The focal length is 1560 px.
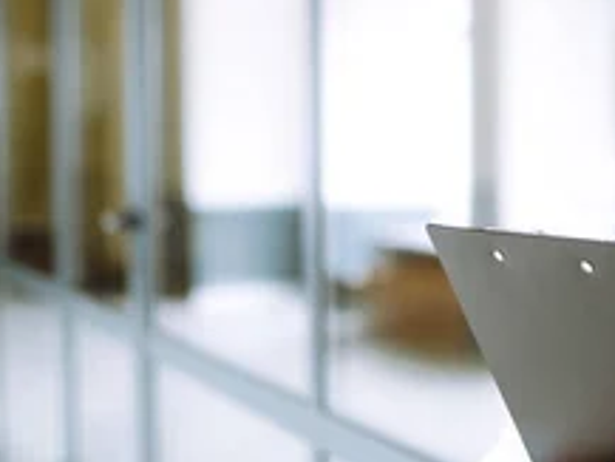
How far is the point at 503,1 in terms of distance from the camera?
115 inches

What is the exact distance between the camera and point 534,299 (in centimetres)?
142

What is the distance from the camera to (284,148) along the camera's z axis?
396cm

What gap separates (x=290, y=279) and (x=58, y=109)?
2.61 meters

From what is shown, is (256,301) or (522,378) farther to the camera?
(256,301)

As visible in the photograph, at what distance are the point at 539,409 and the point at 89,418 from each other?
4.64 meters

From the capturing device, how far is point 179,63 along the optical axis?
4.70m

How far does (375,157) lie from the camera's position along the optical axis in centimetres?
344

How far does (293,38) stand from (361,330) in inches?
31.3

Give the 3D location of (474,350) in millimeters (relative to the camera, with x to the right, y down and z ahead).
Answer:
(327, 232, 3051)

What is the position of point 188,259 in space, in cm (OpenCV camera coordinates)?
(-35, 8, 468)

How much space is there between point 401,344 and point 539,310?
6.36ft

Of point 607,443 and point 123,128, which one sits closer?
point 607,443

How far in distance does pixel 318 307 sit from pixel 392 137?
0.48m

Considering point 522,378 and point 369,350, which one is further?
point 369,350

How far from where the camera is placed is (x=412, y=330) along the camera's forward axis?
11.0 feet

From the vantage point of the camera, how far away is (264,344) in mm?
4051

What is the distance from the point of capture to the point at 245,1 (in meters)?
4.22

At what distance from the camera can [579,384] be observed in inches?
55.7

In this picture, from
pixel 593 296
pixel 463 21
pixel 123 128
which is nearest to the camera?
pixel 593 296

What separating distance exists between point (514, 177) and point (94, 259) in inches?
121

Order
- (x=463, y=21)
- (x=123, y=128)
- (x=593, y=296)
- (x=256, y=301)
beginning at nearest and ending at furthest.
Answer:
(x=593, y=296) → (x=463, y=21) → (x=256, y=301) → (x=123, y=128)

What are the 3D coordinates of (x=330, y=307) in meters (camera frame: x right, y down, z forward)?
(0.05, 0.18, 3.61)
